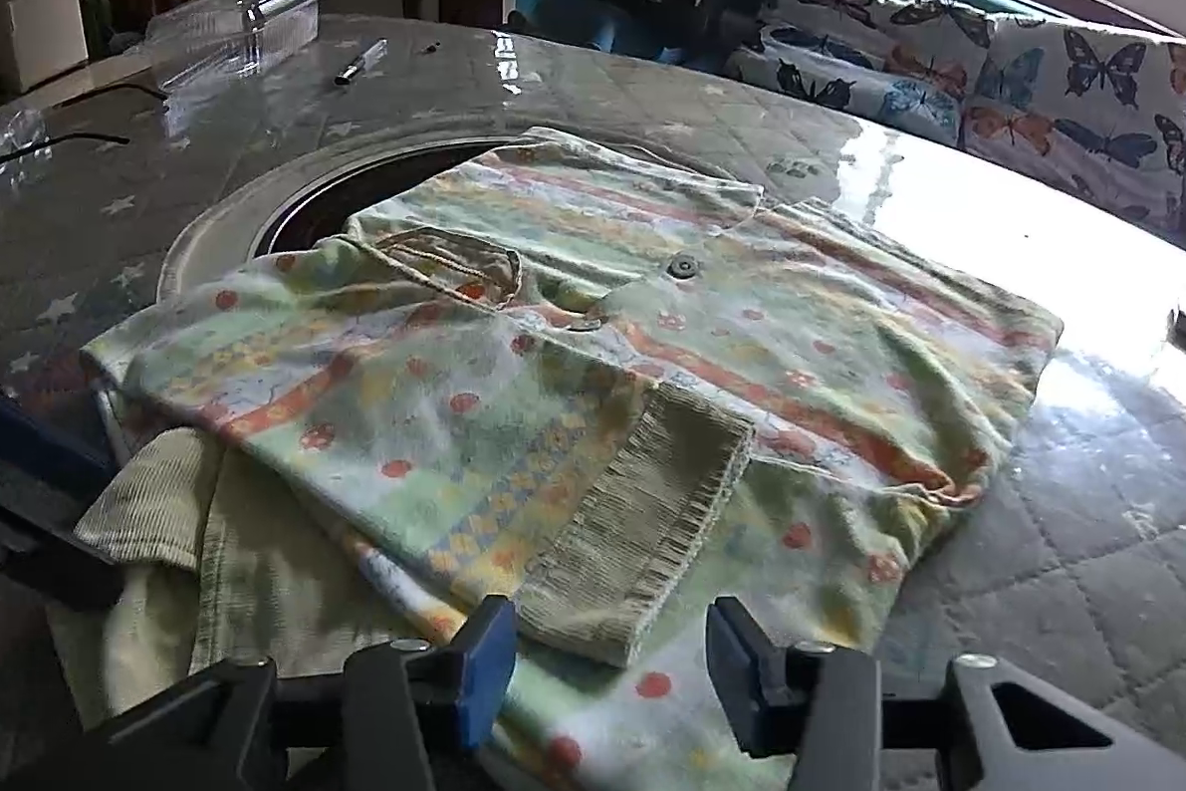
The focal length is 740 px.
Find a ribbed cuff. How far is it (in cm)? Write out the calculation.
Position in the image: (640, 533)
Endpoints: (584, 496), (690, 561)
Size in pixels = √((690 − 584)² + (561 − 496)²) = 124 px
Physical size ≈ 3.6 cm
Depth = focal length × physical size ÷ size in pixels = 740 × 3.6 ÷ 124 = 21.5 cm
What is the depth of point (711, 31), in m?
1.59
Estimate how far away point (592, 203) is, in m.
0.38
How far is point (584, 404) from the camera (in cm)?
23.8
